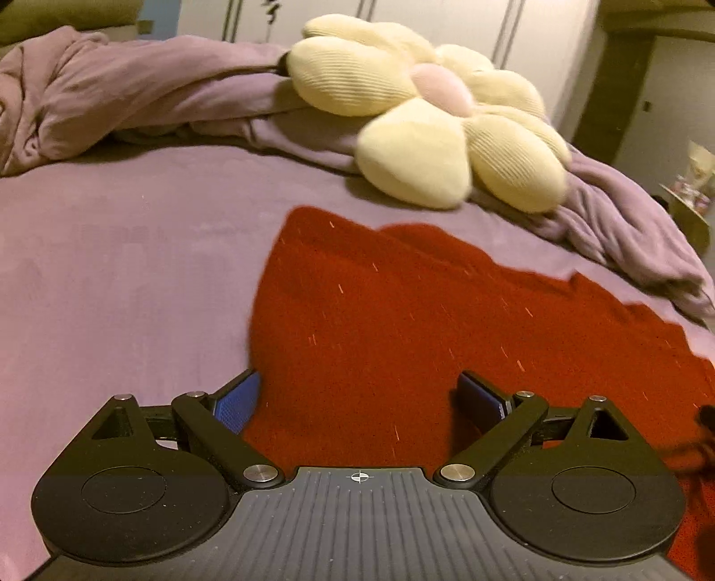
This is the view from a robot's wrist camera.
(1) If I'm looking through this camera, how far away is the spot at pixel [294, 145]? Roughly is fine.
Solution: 42 centimeters
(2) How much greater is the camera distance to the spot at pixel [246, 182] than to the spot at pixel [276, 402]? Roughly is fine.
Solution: 21 centimeters
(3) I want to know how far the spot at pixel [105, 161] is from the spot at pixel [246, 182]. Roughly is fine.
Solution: 24 centimeters
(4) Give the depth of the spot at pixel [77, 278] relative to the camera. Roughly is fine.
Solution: 19 centimeters
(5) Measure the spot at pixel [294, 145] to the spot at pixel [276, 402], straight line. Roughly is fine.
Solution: 38 centimeters
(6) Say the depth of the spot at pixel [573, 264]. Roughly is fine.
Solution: 38 centimeters
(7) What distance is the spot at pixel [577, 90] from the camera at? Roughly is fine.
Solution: 253 centimeters
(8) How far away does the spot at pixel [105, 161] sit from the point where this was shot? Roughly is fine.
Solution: 35 centimeters
